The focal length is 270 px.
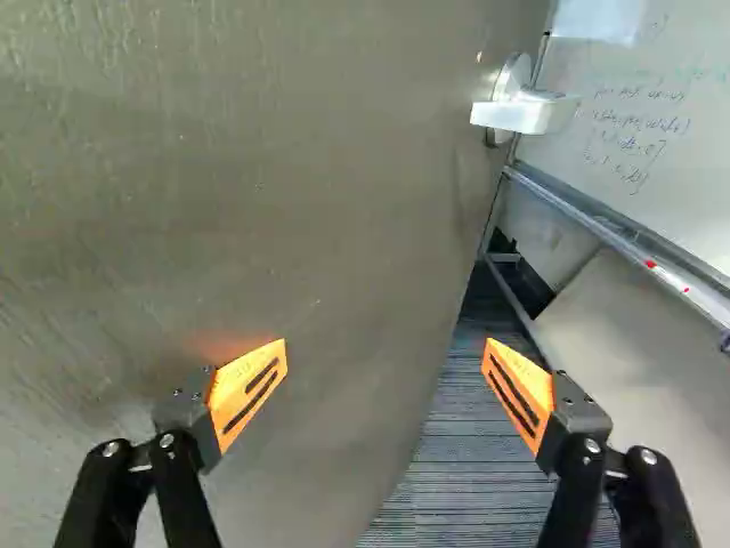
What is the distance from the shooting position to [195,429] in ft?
0.357

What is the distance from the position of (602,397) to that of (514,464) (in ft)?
1.367

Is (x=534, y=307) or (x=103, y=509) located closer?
(x=103, y=509)

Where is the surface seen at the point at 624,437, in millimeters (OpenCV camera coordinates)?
(834, 509, 881)

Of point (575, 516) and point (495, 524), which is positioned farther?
point (495, 524)

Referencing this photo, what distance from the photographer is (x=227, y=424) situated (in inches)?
5.13

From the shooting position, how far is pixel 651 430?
0.810 metres

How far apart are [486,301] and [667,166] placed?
39.27 inches

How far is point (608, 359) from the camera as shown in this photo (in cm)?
99.0

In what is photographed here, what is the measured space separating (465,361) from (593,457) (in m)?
1.230

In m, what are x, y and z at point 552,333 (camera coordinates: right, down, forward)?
(0.832, 0.227, 1.264)

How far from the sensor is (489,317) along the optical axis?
1.483m

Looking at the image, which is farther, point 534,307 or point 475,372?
point 534,307

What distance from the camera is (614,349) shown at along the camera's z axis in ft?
3.196

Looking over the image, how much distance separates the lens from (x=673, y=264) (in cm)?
65.9

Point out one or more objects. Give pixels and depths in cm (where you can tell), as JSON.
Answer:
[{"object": "dark ridged floor", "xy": [468, 468], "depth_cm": 89.4}, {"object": "handle", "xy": [525, 112]}, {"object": "whiteboard", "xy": [639, 127], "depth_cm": 77.5}]

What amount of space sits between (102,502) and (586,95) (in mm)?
1448

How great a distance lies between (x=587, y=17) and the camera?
3.188ft
